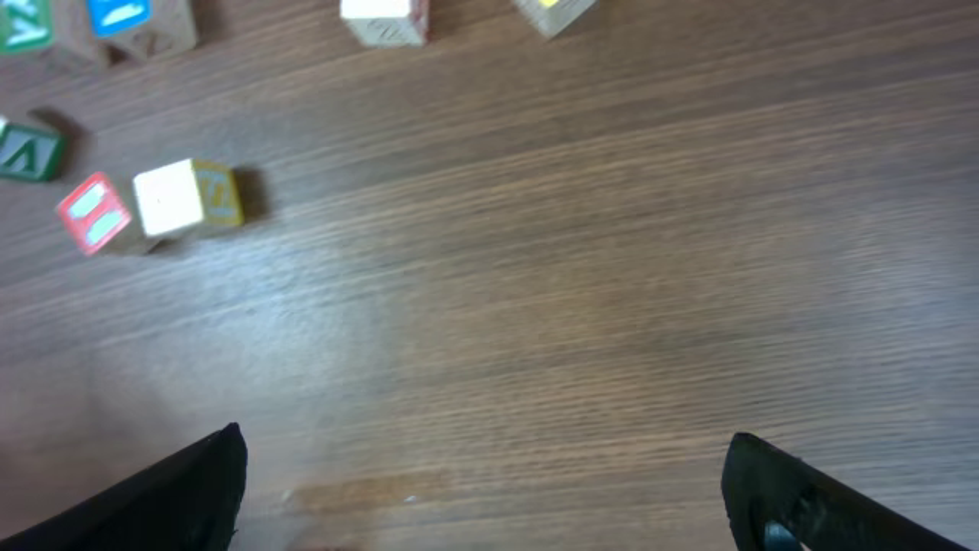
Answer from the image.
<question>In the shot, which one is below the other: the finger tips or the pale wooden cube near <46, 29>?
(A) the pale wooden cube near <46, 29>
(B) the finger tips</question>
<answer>B</answer>
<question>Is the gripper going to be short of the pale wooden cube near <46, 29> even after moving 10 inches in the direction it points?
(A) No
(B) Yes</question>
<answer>A</answer>
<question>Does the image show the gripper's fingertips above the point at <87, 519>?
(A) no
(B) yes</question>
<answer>B</answer>
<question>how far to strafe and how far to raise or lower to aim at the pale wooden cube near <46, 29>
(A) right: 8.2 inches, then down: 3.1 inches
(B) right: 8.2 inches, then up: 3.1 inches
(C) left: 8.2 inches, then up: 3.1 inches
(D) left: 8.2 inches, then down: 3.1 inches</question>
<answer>C</answer>
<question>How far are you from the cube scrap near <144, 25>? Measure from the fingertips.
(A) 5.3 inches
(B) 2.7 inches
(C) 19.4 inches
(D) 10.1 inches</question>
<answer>D</answer>
